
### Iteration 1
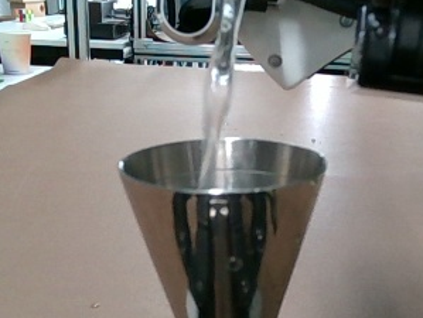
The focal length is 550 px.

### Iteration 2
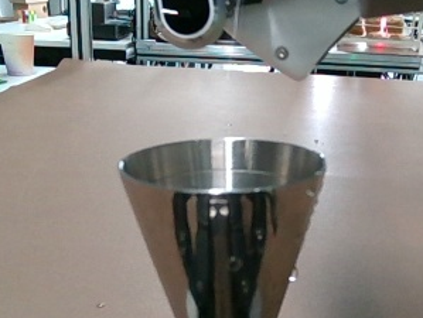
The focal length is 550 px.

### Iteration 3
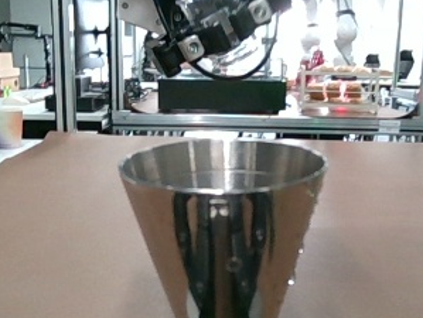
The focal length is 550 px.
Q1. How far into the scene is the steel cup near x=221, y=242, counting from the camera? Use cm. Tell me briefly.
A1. Its depth is about 10.4 cm.

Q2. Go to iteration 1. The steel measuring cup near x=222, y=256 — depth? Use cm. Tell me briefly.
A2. The steel measuring cup near x=222, y=256 sits about 10.9 cm away.

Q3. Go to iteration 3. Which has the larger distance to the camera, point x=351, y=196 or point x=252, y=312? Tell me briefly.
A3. I think point x=351, y=196.

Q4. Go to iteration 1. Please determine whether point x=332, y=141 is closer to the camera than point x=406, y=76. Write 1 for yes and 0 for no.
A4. 0

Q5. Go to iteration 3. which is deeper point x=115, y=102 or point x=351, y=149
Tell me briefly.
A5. Point x=115, y=102 is more distant.

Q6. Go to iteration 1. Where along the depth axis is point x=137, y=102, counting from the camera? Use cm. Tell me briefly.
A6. 94.3 cm.

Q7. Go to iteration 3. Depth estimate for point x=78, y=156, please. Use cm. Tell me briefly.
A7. Roughly 115.8 cm from the viewpoint.

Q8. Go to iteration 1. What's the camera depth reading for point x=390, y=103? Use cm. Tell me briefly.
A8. Estimated at 100.5 cm.

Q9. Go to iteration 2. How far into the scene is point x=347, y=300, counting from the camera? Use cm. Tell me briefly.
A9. It's roughly 35.7 cm from the lens.

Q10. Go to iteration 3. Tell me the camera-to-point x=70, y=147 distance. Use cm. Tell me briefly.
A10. Depth: 125.3 cm.

